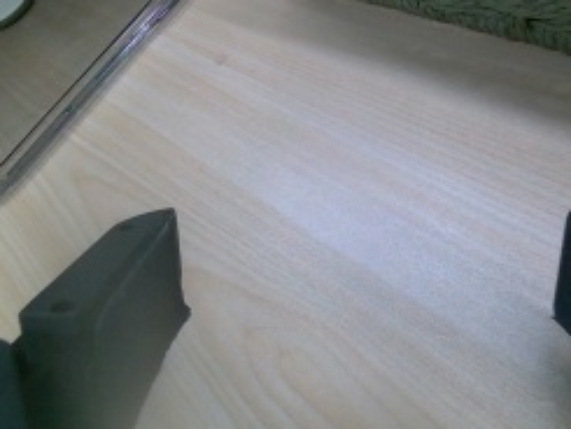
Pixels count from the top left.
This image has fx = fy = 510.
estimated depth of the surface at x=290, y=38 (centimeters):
21.0
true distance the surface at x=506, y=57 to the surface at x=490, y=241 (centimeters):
6.5
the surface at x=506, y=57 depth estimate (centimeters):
15.8
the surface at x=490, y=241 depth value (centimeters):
13.4
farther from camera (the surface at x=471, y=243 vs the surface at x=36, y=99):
surface at x=36, y=99
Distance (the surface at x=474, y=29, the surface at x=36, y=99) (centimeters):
22.5
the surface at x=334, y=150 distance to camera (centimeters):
17.3
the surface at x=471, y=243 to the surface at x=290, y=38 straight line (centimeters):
12.1
